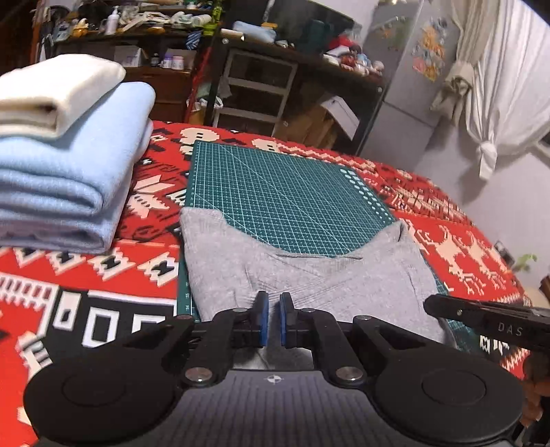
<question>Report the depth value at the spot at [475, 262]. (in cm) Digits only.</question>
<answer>35.1</answer>
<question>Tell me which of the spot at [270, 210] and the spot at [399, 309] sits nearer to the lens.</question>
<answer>spot at [399, 309]</answer>
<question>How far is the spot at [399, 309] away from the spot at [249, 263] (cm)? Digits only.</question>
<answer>13.5</answer>
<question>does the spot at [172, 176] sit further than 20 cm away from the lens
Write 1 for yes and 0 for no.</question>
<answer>1</answer>
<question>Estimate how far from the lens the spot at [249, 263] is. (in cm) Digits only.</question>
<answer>18.9</answer>
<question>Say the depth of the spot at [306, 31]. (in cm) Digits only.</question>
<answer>105.4</answer>
